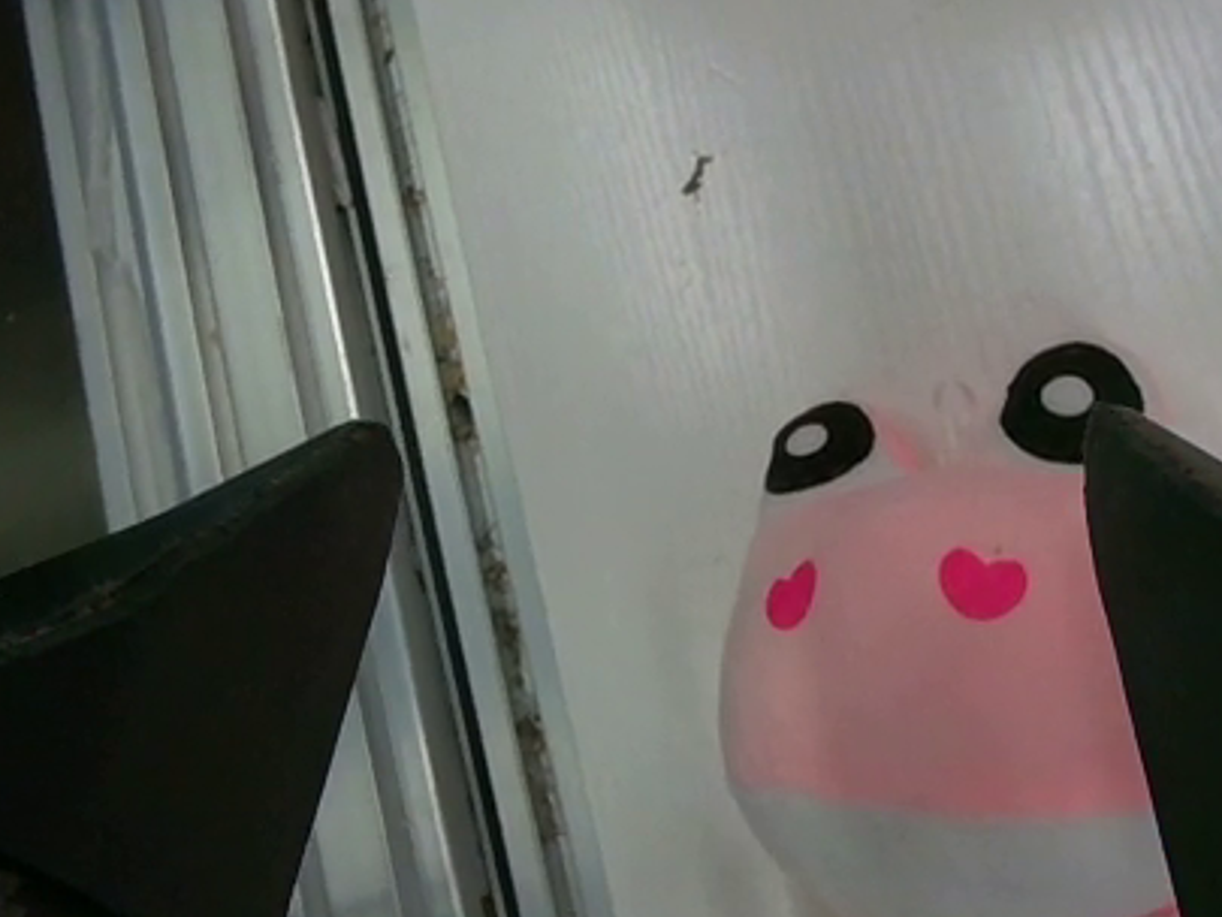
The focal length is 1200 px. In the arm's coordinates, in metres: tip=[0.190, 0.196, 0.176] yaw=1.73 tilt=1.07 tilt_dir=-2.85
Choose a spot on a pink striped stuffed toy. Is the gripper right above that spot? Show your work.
Pink striped stuffed toy: at (930, 746)
Going straight down, the gripper lands at: (876, 468)
Error right in the picture ≈ 0.014 m
Error up in the picture ≈ -0.051 m
Picture right, in the arm's axes = (cos(yaw), sin(yaw)) = (cos(1.73), sin(1.73)) = (-0.159, 0.987)
Picture up, in the arm's axes = (-sin(yaw), cos(yaw)) = (-0.987, -0.159)
Move = error right × picture right + error up × picture up = 0.014 × (-0.159, 0.987) + (-0.051) × (-0.987, -0.159) = (0.048, 0.022) m
Target = tip + move = (0.190, 0.196) + (0.048, 0.022) = (0.238, 0.218) m
Distance to move = √(0.048² + 0.022²) = 0.053 m
Lined up (within 0.02 m)? 0.053 ≥ 0.02, so no
